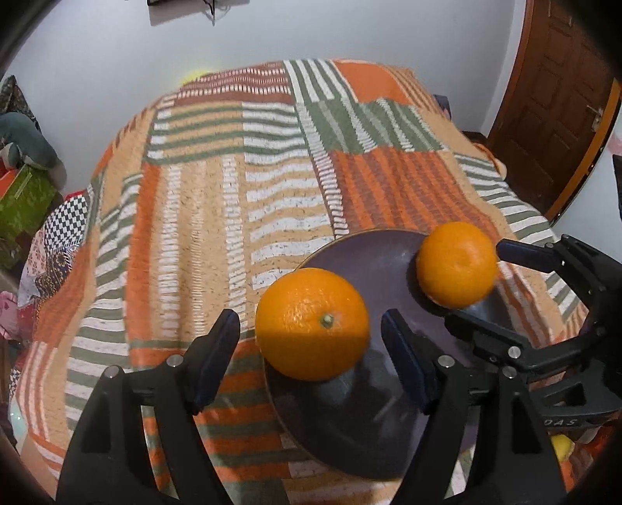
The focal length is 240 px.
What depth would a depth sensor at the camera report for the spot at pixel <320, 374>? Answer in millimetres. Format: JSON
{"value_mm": 115}
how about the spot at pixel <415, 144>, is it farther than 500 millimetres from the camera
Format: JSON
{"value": false}
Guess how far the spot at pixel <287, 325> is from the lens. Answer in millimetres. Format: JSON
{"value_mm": 114}
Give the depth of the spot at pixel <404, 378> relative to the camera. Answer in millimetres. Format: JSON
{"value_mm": 77}
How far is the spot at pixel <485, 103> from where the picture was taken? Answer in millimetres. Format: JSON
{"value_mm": 1295}
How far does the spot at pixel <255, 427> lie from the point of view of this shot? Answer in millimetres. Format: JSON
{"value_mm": 126}
